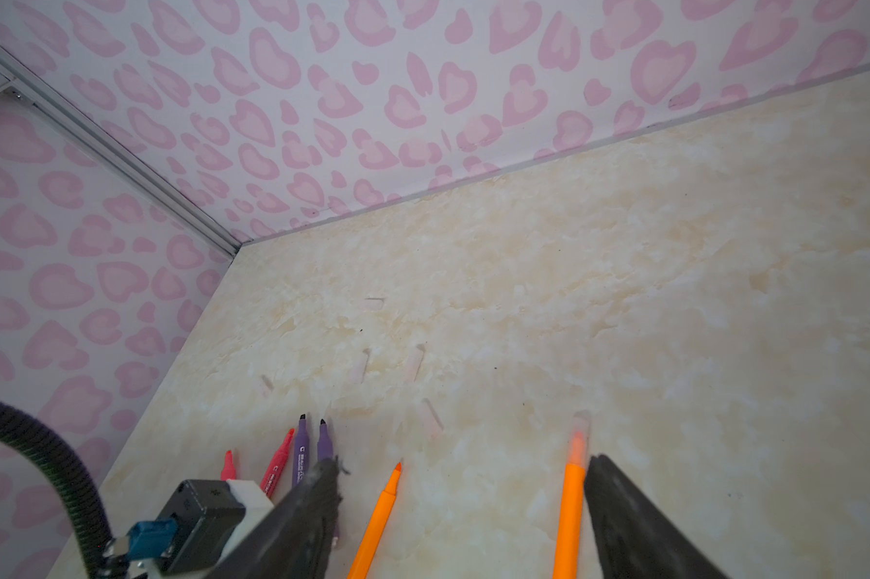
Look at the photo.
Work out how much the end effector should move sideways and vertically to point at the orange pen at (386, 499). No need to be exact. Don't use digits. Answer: left: three inches; down: nine inches
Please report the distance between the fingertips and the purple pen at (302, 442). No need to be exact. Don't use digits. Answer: fourteen inches
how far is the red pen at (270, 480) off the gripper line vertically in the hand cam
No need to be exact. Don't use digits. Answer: down: ten inches
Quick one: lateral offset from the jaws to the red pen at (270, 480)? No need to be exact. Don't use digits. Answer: left: eight inches
